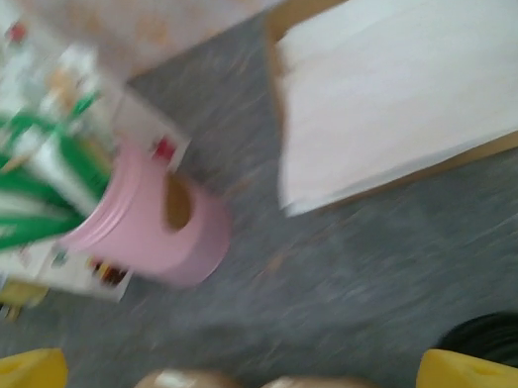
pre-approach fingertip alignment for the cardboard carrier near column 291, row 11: Right by 51mm, up by 96mm.
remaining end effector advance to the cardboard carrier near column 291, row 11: 388mm.
